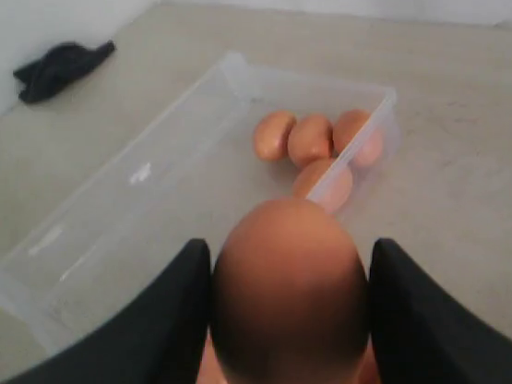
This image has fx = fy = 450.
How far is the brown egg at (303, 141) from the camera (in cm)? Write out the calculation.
Physical size ≈ 4.1 cm
Endpoints: (288, 147), (331, 131)
Size in pixels = √((331 − 288)² + (147 − 131)²) = 46 px
Depth = focal length × physical size / size in pixels = 450 × 4.1 / 46 = 40.1 cm
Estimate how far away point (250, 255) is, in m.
0.10
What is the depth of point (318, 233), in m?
0.11
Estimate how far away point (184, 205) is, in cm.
47.1
